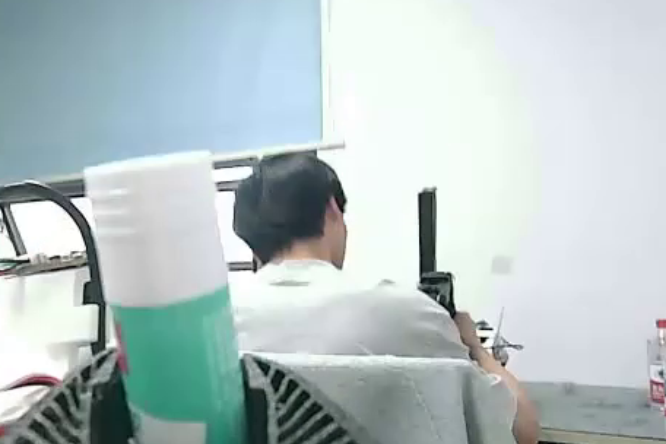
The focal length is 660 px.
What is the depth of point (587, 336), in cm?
177.3
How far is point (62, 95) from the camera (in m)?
2.806
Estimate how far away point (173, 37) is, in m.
2.528
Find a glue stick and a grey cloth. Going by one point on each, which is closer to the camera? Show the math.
Glue stick: at (165, 270), depth ~ 11.3 cm
Grey cloth: at (431, 412), depth ~ 62.6 cm
Compare the depths: 11.3 < 62.6
Answer: glue stick
